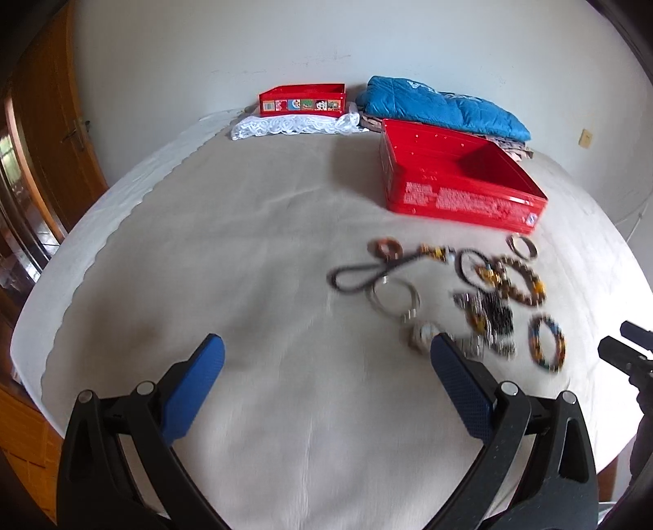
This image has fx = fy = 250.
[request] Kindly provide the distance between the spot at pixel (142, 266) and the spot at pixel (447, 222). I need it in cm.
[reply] 39.7
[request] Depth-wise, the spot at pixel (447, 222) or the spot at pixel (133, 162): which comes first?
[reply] spot at pixel (447, 222)
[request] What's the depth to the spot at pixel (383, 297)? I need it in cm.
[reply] 22.8
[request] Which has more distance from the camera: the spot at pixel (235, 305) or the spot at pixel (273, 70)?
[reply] spot at pixel (273, 70)
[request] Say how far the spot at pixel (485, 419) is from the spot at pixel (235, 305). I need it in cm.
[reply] 21.2
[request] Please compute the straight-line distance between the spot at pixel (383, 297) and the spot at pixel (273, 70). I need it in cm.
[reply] 85.7
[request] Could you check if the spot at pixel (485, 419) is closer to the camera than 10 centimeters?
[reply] Yes.
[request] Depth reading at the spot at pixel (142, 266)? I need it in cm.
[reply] 25.0
